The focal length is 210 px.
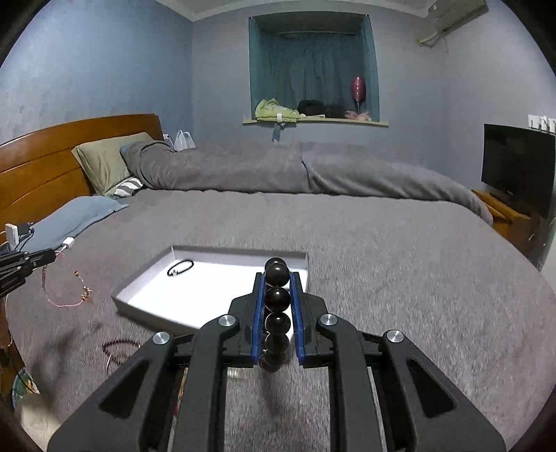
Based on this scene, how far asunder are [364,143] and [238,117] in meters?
1.432

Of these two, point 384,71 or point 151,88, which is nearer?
point 151,88

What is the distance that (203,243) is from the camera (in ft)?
1.606

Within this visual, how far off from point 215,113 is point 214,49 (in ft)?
2.945

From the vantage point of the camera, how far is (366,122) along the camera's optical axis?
1959 mm

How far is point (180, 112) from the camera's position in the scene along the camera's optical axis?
1.990 metres

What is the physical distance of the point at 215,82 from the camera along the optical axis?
203.0 cm

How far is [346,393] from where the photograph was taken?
0.136 ft

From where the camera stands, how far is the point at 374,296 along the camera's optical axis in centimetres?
28.6

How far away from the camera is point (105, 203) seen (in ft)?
2.413

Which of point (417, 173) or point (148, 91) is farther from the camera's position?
point (148, 91)

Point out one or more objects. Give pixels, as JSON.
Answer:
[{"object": "thin pink cord bracelet", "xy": [66, 282]}, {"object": "black bead bracelet", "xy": [277, 299]}, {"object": "dark red bead bracelet", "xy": [120, 349]}]

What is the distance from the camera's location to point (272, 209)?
66.8 cm

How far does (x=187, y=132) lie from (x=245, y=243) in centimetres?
207.5

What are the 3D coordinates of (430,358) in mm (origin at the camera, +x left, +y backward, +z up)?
(-181, -165, -152)

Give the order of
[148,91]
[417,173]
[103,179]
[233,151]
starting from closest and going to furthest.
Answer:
[417,173], [103,179], [233,151], [148,91]

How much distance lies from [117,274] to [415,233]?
27.62 inches

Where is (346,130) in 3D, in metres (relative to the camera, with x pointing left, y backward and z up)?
(-0.768, -2.044, 1.056)
